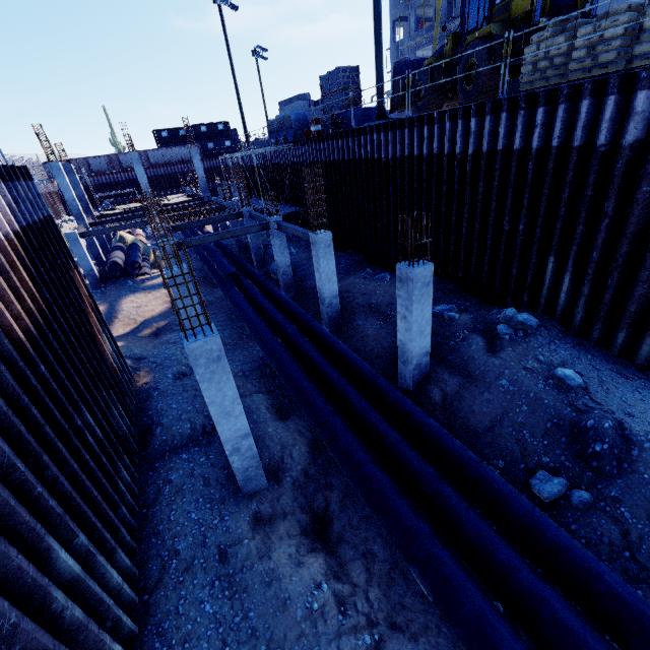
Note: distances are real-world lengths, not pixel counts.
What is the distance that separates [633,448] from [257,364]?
11.1 meters

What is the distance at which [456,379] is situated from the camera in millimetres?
8750

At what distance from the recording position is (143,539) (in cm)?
702

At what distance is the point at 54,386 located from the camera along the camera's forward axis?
5.81 metres

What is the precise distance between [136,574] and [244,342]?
32.6 ft

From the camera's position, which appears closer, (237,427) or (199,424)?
(237,427)

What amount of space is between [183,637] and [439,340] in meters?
8.93

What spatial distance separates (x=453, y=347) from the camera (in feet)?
31.8

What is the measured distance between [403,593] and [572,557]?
3.00m

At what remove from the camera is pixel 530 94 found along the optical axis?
814cm

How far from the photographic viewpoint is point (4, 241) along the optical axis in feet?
19.4

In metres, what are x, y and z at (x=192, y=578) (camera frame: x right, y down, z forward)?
(-2.55, 4.87, 6.24)

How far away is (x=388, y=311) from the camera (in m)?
12.5

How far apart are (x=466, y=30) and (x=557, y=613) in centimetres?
1742

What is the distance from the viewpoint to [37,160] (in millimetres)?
42125

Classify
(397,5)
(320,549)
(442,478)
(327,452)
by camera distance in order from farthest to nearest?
(397,5)
(327,452)
(320,549)
(442,478)

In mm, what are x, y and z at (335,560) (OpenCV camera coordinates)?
(226, 4976, 6879)

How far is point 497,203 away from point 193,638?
12394 millimetres

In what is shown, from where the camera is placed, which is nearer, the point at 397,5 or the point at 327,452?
the point at 327,452

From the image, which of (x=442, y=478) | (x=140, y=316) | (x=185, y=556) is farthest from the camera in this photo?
(x=140, y=316)

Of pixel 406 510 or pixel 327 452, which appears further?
pixel 327 452

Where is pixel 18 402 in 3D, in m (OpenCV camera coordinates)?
(-4.45, 1.13, 4.72)

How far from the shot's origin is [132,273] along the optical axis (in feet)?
72.0
